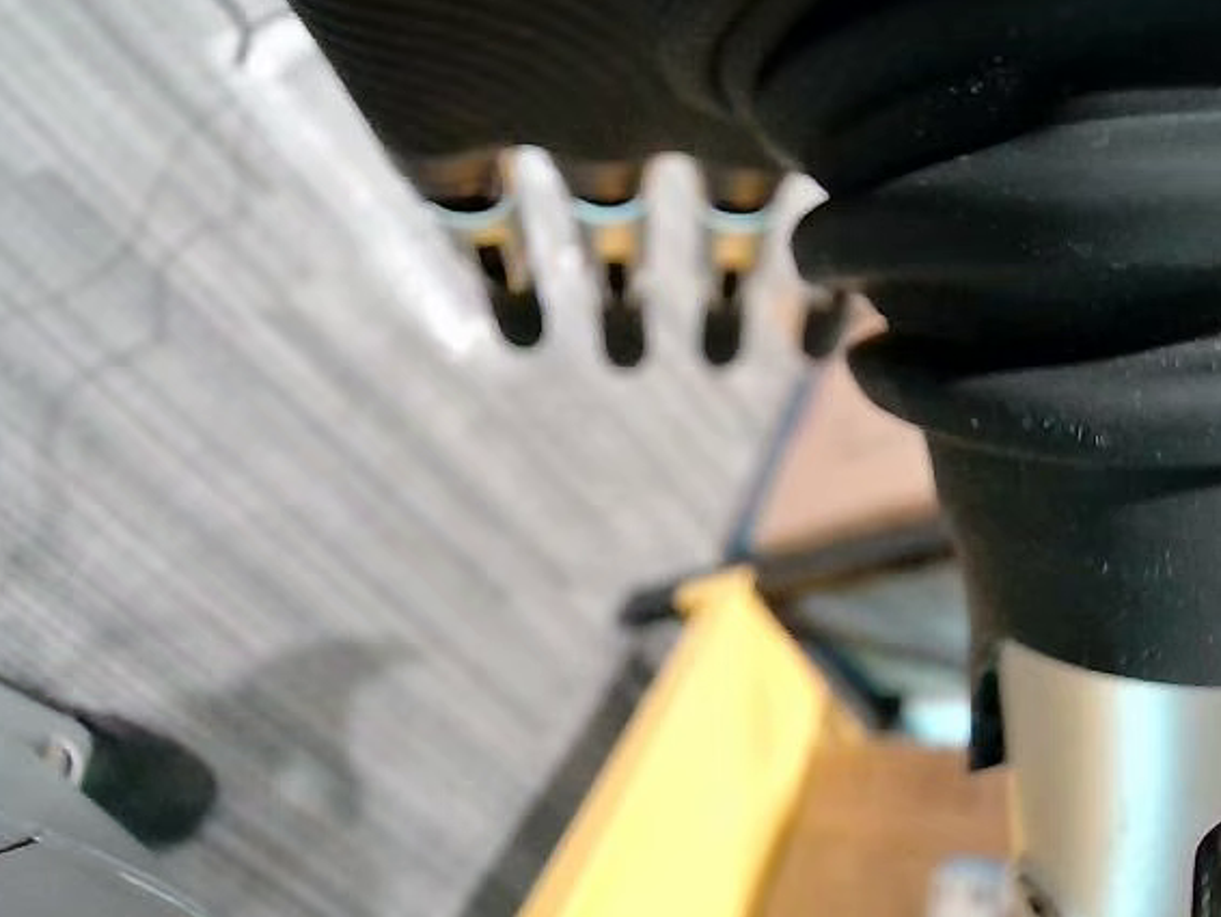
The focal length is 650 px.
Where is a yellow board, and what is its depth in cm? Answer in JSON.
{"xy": [648, 892], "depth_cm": 45.9}
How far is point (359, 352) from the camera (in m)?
0.649
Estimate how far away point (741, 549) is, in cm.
79.5
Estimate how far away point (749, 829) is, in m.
0.523
